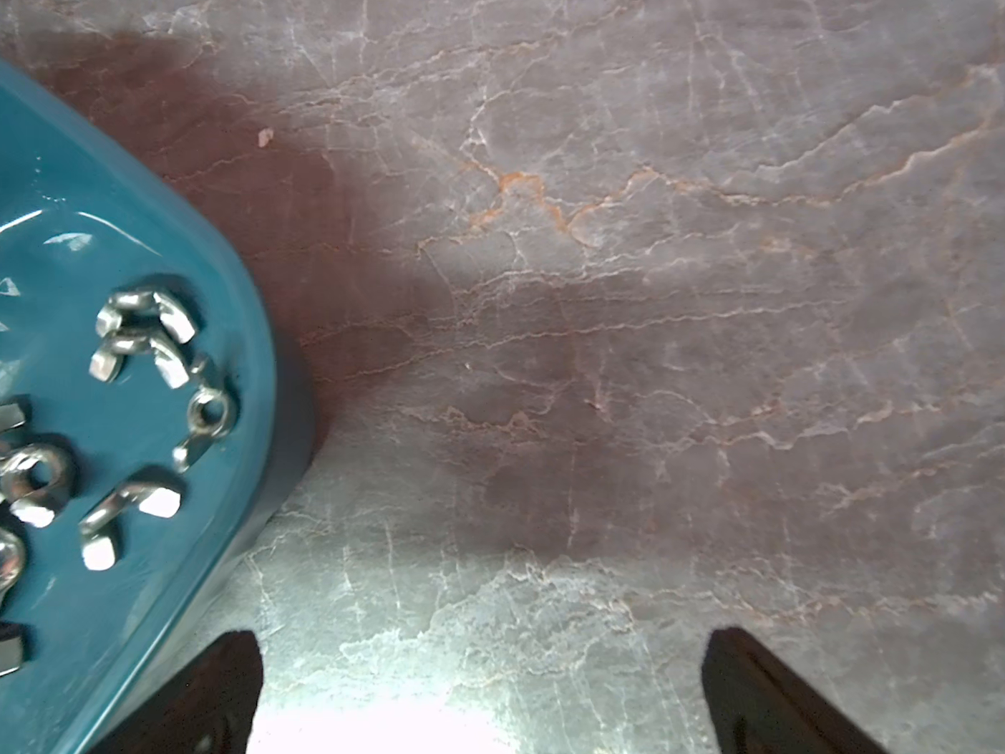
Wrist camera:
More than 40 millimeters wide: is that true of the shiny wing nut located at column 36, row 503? no
